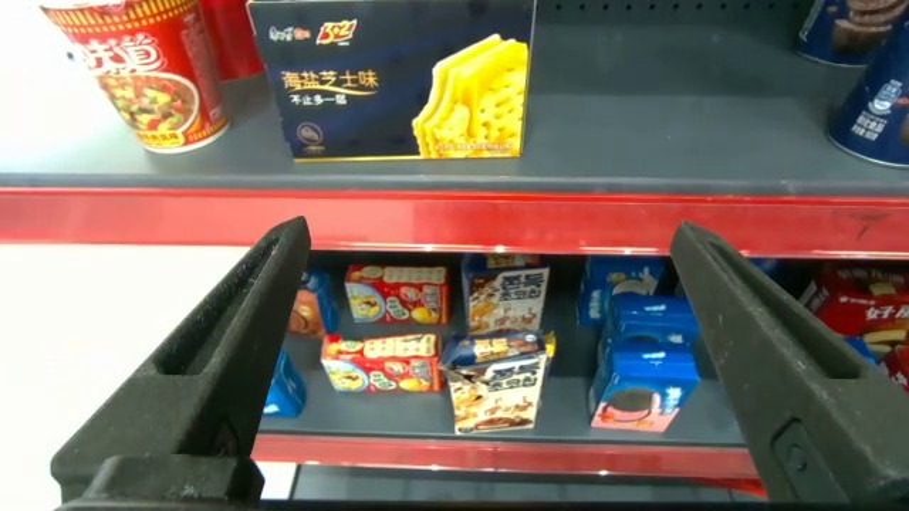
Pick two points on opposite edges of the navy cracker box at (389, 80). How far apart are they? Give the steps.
Real span ~ 15.7 cm
Opposite edges: (270, 80), (527, 80)
Span in pixels = 527 - 270 = 257 px
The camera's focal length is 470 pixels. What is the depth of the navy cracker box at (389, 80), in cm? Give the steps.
Depth = focal length * real span / span in pixels = 470 * 15.7 / 257 = 28.7 cm
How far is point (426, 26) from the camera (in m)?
0.258
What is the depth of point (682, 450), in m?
0.595
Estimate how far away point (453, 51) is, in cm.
26.8
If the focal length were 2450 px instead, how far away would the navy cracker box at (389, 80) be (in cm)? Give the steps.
Depth = focal length * real span / span in pixels = 2450 * 15.7 / 257 = 149.7 cm
